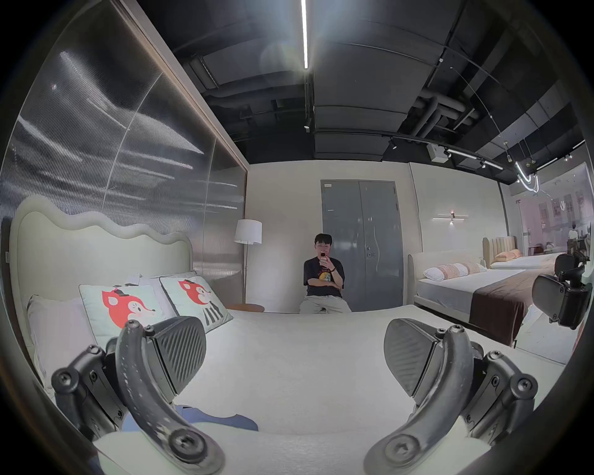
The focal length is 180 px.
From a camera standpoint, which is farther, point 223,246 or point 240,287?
point 240,287

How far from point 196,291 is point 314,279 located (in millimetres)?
1185

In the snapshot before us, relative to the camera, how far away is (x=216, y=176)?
2.06m

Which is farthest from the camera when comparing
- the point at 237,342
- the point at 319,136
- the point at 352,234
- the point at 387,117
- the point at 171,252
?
the point at 352,234

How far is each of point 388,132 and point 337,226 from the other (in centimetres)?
177.5

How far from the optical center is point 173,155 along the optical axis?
1.23 metres

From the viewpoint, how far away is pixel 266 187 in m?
3.11

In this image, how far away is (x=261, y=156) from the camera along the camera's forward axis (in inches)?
126.89

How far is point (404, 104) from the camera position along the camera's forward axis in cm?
155.0

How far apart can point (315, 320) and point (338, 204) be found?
88.49 inches

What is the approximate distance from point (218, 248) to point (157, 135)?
1497mm

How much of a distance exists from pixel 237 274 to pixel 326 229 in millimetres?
1610

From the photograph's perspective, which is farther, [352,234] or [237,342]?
[352,234]

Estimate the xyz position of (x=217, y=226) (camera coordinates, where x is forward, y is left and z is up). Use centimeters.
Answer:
(209.9, 102.1, 14.1)

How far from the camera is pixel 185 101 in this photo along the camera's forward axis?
3.999 feet

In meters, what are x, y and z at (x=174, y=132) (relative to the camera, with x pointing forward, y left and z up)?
(1.189, 1.149, 0.986)

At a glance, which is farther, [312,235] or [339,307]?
[312,235]

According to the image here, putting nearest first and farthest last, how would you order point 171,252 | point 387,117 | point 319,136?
1. point 171,252
2. point 387,117
3. point 319,136

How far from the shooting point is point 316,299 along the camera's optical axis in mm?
1617

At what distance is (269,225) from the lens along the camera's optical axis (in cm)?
299.8

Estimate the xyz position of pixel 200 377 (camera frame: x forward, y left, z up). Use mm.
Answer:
(437, 347, -505)

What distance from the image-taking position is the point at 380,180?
2.96 meters

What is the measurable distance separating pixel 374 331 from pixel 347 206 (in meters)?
2.40
